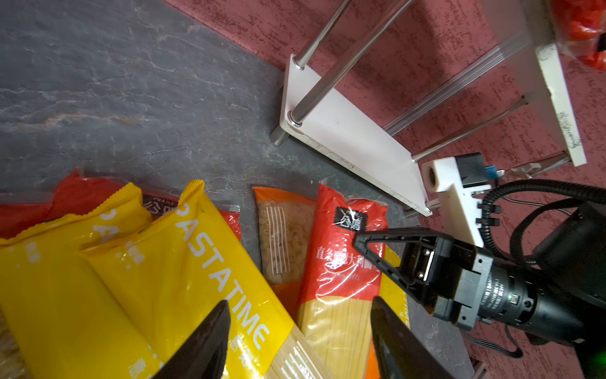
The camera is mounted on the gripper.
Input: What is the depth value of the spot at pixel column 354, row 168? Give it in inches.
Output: Somewhere near 17.1 in.
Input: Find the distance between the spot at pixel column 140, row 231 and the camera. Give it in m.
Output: 0.152 m or so.
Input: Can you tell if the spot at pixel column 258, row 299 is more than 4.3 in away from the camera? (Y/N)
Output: Y
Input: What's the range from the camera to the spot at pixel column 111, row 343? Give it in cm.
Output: 13.9 cm, roughly.
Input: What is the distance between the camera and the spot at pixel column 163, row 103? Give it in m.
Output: The spot at pixel column 163, row 103 sits about 0.299 m away.
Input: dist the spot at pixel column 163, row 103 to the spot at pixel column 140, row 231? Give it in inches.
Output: Somewhere around 8.6 in.
